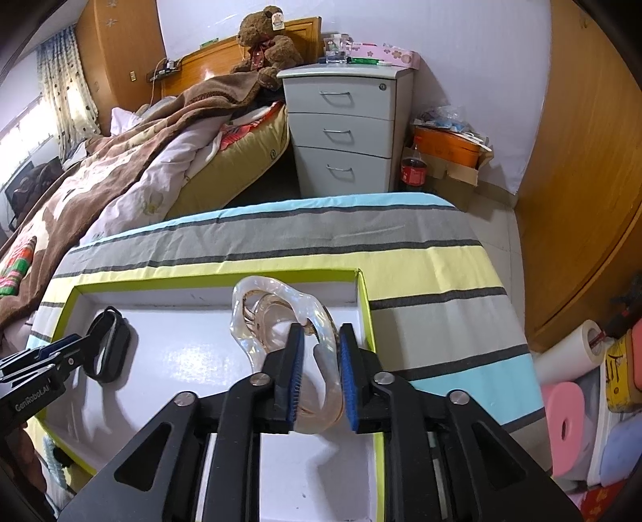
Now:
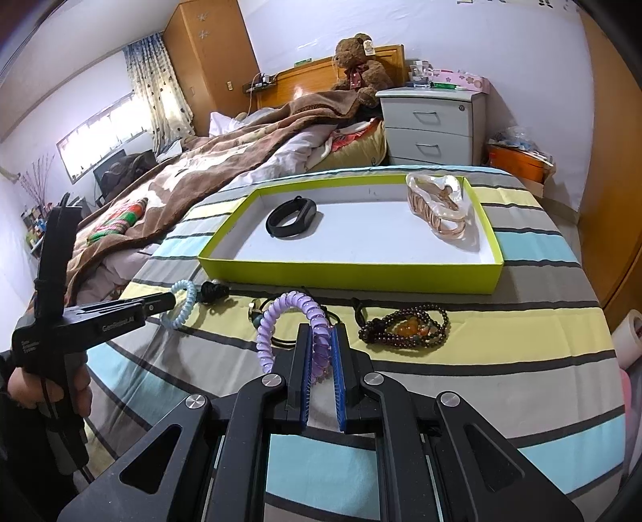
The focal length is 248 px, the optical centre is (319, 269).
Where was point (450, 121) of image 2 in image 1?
[366, 102]
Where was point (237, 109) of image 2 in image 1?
[139, 101]
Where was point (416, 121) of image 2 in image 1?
[325, 104]
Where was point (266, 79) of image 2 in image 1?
[170, 65]
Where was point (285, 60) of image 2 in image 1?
[192, 41]
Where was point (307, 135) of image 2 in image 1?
[190, 135]
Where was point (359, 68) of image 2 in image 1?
[264, 46]
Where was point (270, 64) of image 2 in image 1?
[176, 47]
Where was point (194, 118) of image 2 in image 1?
[99, 115]
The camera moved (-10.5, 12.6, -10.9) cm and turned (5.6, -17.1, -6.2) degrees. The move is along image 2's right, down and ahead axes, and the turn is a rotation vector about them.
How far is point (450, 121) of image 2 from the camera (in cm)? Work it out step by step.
Match in image 1: (366, 102)
Lens distortion: too large to triangulate
Depth ≈ 70.2 cm
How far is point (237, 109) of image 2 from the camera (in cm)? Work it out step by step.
Match in image 1: (139, 101)
Lens distortion: too large to triangulate
Depth ≈ 177.5 cm
